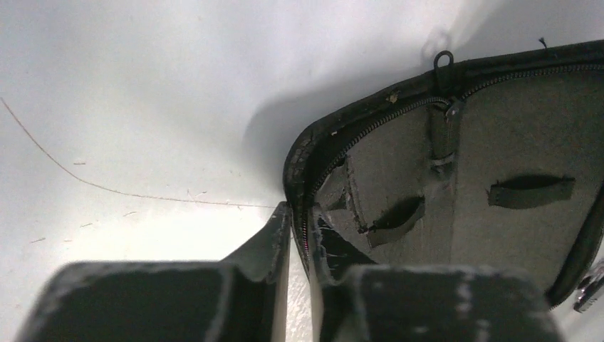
length (the strap at <529, 192>): 5.5 centimeters
the strap at <529, 192> depth value: 19.1 centimeters
